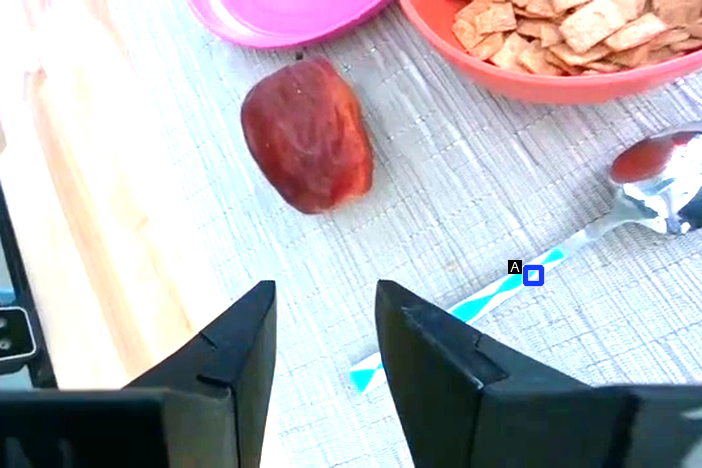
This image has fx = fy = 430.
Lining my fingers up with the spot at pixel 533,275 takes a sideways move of 9.9 centimeters to the right.
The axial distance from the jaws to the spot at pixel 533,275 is 8.0 centimeters.
